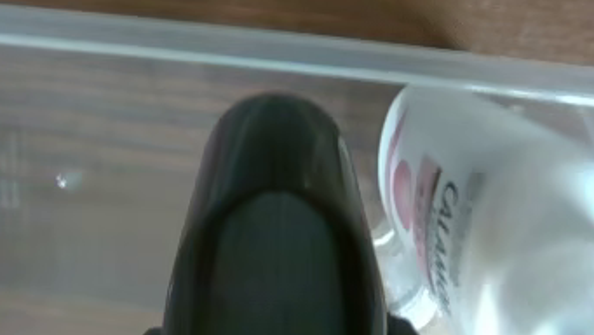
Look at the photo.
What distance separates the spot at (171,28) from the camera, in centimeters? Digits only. 19.5
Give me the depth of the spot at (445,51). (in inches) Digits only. 7.9
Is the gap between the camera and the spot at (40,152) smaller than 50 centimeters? yes
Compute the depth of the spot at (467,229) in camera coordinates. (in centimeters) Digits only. 12.1
